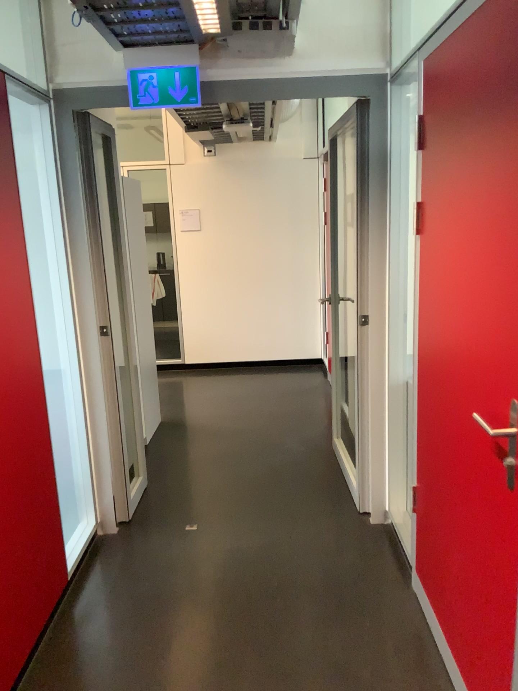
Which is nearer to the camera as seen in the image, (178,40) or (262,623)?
(262,623)

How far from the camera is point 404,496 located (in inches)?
108

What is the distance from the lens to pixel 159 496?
3361 mm

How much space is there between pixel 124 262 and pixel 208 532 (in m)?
1.69

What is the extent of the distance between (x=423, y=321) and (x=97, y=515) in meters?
1.91

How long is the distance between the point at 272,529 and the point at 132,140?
3117 mm

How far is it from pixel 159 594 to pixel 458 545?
1.35 metres

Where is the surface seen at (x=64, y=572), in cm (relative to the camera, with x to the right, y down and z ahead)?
(-83, 100, 243)

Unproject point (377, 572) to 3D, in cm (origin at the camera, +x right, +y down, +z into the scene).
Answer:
(54, 106, 257)

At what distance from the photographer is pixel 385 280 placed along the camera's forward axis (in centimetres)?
271

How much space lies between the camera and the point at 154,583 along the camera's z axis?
8.39 feet

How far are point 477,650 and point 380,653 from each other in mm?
576

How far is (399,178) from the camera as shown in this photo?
253 centimetres

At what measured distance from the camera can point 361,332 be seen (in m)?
3.46

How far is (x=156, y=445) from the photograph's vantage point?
13.5 feet

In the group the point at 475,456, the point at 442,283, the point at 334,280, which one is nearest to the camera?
the point at 475,456

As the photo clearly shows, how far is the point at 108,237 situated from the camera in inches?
112

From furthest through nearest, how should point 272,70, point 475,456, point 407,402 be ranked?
point 407,402 > point 272,70 > point 475,456

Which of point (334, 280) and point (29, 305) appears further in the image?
point (334, 280)

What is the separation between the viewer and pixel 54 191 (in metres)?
2.62

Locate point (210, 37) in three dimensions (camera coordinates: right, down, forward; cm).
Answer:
(-21, -130, 247)

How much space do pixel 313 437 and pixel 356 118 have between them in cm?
231

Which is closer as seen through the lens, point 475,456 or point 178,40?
point 475,456
